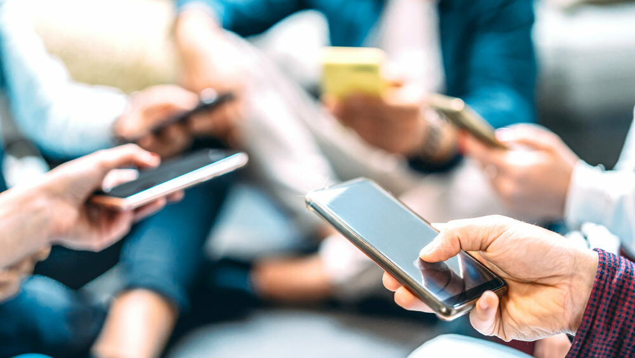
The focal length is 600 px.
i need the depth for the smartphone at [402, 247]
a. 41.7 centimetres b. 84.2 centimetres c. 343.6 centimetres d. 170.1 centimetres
a. 41.7 centimetres
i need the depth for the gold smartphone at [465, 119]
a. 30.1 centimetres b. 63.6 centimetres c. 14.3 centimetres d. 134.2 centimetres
b. 63.6 centimetres
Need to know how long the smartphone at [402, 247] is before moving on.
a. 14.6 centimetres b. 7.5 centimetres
a. 14.6 centimetres
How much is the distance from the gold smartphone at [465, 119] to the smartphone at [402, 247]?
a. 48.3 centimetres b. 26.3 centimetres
b. 26.3 centimetres
